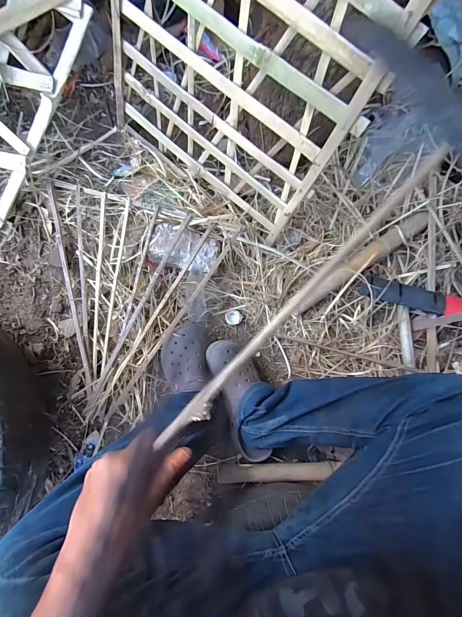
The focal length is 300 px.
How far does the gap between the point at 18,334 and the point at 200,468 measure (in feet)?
1.746

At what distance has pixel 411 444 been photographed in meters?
0.430

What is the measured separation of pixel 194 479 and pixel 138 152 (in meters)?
0.829

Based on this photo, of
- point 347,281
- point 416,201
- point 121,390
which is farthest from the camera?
point 416,201

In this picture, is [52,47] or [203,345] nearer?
[203,345]

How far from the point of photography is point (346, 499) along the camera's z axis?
0.439 metres

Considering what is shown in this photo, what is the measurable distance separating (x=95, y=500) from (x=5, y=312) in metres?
0.587

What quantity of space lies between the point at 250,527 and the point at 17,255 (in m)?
0.793

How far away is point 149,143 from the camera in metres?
0.776

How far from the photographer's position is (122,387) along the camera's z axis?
65.8cm

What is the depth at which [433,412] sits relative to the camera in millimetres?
433

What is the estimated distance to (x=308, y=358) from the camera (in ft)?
2.453

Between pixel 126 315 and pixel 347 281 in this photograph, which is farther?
pixel 347 281

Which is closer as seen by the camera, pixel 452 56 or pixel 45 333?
pixel 45 333

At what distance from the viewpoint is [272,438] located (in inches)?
23.68

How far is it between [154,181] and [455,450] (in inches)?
31.16

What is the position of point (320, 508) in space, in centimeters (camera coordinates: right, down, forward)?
(13.8, 31.3, 45.5)

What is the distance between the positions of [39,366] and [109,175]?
0.509m

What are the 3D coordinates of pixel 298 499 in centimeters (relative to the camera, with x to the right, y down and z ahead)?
(12.6, 36.5, 55.3)

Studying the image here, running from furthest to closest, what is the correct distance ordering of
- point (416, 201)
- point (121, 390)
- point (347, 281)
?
point (416, 201), point (347, 281), point (121, 390)

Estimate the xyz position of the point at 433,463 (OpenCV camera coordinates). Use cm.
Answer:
(27.0, 21.0, 40.8)

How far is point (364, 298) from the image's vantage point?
765 millimetres

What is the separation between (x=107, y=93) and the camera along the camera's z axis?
826 mm
